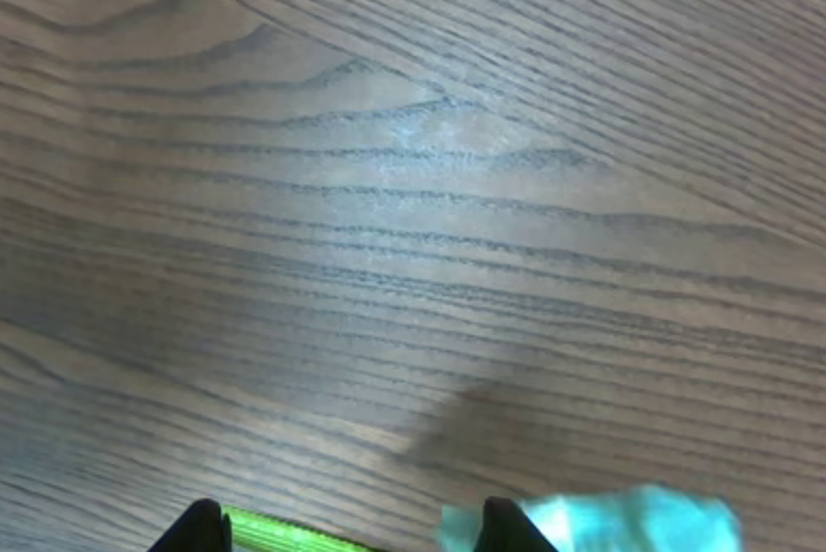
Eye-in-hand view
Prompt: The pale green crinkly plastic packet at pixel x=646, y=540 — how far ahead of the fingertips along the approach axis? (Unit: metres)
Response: 0.136

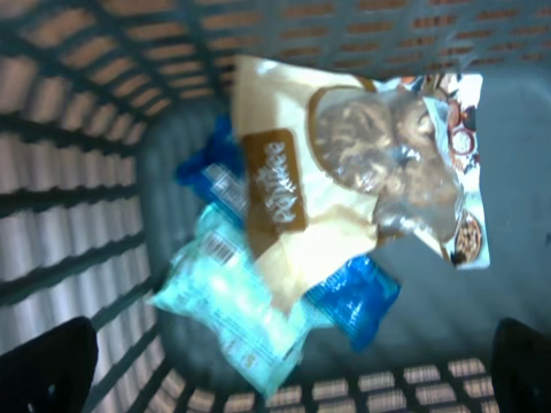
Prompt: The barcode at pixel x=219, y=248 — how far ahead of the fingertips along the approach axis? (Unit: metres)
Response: 0.162

